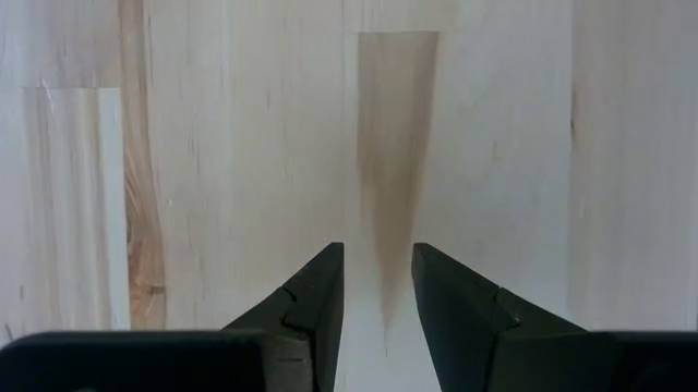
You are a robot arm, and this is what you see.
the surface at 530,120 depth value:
5 in
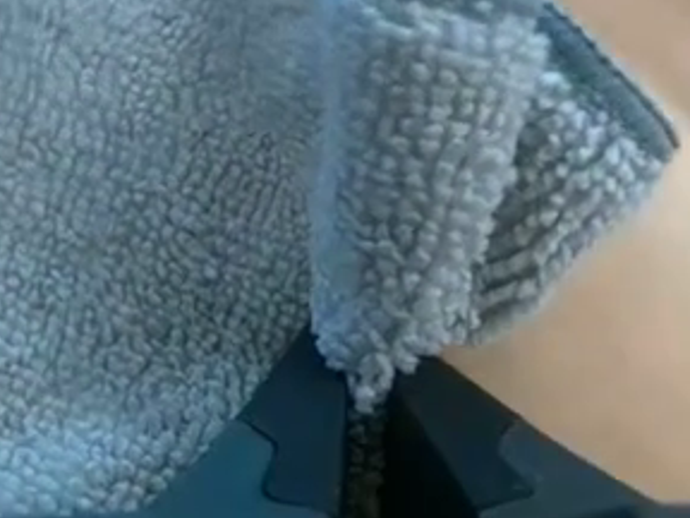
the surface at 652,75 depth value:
5 in
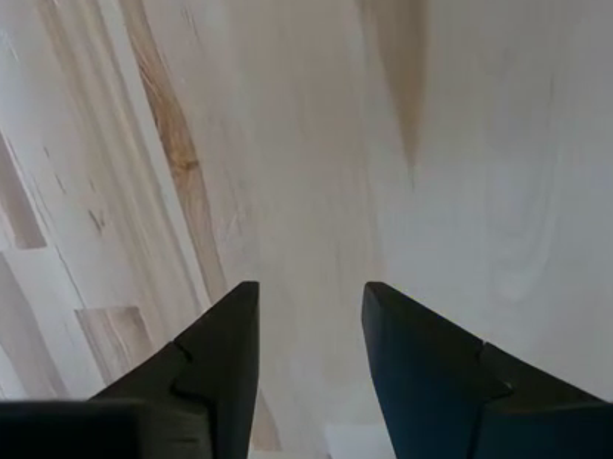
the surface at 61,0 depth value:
8 in
